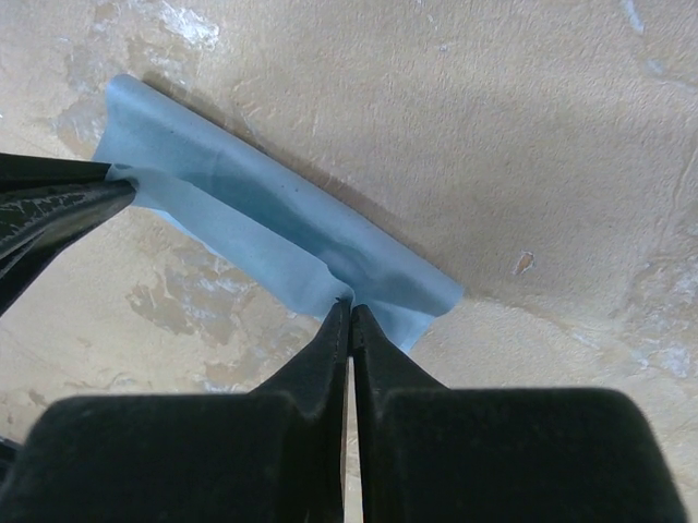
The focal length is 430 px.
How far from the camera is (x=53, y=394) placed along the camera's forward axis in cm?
28.4

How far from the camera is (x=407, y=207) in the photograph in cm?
14.6

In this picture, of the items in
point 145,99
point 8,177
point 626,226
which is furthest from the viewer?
point 145,99

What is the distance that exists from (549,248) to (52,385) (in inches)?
12.16

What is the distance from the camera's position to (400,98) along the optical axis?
0.13 meters

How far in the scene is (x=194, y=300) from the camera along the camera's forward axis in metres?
0.20

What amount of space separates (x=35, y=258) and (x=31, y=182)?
0.095 feet

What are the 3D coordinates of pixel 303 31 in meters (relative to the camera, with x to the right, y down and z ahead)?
(-0.016, -0.072, 0.129)

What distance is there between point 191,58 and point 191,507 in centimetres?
15.0

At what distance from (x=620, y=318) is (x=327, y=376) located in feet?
0.35

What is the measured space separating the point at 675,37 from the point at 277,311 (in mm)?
159

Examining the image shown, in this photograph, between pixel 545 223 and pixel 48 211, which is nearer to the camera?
pixel 48 211

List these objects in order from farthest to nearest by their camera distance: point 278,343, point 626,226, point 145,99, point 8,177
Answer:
point 278,343 > point 145,99 > point 626,226 > point 8,177

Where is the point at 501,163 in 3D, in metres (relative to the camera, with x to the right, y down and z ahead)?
(0.044, -0.032, 0.130)

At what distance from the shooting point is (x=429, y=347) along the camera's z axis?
17.2 centimetres

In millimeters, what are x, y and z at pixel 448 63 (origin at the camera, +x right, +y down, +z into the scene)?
(26, -58, 122)

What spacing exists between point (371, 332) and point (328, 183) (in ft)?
0.20

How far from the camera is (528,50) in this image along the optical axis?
114 millimetres

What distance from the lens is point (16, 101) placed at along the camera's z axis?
0.17m

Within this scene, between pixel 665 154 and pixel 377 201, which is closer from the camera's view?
pixel 665 154

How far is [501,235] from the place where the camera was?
0.14 m

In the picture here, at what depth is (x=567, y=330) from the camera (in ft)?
0.49

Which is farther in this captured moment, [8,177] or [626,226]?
[626,226]
